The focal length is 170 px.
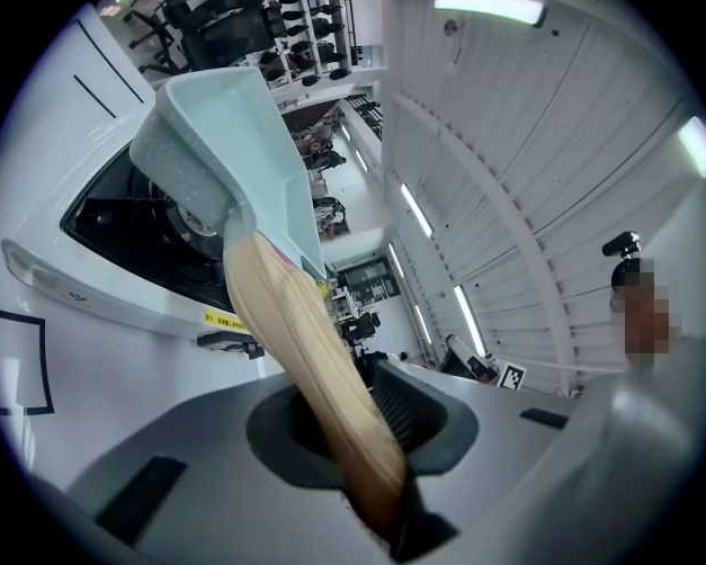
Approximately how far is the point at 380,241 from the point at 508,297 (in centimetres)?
362.4

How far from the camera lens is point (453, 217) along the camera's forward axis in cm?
253.7

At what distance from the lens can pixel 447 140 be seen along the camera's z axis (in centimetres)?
169.6

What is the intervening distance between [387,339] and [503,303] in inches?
125.64

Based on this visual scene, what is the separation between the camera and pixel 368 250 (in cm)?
511.2

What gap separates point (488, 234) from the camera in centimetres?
191.8

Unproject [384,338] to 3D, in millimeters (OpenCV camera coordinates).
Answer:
(888, 1582, 4636)

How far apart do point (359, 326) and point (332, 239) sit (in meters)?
2.479

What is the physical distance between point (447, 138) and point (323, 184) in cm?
421.8

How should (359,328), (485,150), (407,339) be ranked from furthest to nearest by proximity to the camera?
(407,339), (359,328), (485,150)

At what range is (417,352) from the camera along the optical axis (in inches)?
175.10

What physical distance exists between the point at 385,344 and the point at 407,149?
4.875m

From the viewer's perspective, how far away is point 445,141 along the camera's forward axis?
1712mm

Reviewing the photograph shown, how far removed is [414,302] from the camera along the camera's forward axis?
15.001ft

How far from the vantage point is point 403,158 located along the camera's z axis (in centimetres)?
321.5

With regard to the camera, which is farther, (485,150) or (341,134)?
(341,134)

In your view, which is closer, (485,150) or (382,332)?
(485,150)

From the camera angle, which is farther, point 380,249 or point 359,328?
point 380,249

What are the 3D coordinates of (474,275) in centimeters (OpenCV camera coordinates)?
(202.4, -12.0, 247.4)

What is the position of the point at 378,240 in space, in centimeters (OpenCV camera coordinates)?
(75.3, -123.5, 484.0)

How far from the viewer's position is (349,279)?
4.932 m

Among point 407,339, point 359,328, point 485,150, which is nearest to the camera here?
point 485,150

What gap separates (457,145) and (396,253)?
3.291m
